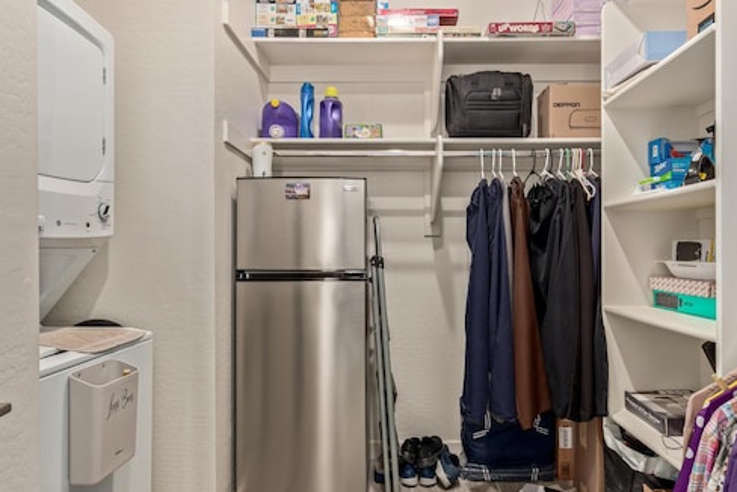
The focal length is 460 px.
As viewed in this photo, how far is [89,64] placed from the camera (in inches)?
62.3

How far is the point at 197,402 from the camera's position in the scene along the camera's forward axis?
1.84 metres

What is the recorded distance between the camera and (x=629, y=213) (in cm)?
191

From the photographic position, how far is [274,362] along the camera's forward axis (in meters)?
1.96

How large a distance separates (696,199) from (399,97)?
156 centimetres

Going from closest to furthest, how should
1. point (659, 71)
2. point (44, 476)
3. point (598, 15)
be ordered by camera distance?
point (44, 476), point (659, 71), point (598, 15)

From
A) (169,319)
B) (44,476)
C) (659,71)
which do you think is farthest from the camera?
(169,319)

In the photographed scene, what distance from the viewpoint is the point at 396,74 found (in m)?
2.55

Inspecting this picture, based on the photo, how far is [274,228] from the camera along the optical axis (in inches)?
77.1

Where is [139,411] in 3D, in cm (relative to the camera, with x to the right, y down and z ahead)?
(-79, 58, 165)

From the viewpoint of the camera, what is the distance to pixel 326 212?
195 cm

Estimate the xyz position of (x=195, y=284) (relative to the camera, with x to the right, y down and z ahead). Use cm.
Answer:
(-68, 15, 185)

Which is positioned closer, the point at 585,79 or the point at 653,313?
the point at 653,313

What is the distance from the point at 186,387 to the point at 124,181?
842 mm

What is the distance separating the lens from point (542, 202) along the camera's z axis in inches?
78.6

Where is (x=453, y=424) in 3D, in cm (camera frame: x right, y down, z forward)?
(48, 99, 254)

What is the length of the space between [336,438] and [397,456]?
1.43 ft

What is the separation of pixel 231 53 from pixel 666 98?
1.80 m

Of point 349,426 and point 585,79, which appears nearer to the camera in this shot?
point 349,426

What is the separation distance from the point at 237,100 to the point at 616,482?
86.9 inches

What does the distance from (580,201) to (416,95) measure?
3.61 ft

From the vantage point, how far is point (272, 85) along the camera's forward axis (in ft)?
8.52

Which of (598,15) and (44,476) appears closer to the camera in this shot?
(44,476)
